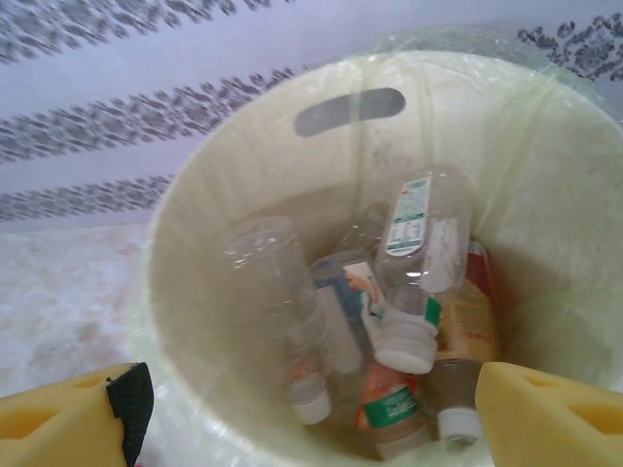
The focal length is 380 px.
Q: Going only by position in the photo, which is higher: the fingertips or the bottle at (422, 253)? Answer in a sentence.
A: The bottle at (422, 253) is higher in the photo.
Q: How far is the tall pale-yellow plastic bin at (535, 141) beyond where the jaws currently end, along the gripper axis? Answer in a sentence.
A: The forward offset of the tall pale-yellow plastic bin from the gripper's fingertips along the gripper's pointing direction is 181 millimeters.
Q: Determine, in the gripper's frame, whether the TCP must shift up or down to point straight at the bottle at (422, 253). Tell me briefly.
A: Shift down.
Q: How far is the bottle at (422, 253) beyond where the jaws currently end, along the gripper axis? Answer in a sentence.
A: The forward offset of the bottle at (422, 253) from the gripper's fingertips along the gripper's pointing direction is 182 millimeters.
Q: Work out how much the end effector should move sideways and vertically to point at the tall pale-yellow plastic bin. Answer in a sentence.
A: To line the gripper up with the tall pale-yellow plastic bin, it should move 147 millimeters to the right and 21 millimeters up.
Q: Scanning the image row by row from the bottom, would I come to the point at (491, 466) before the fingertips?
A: Yes.
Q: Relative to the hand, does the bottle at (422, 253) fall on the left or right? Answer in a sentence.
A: With the gripper as reference, the bottle at (422, 253) sits to the right.
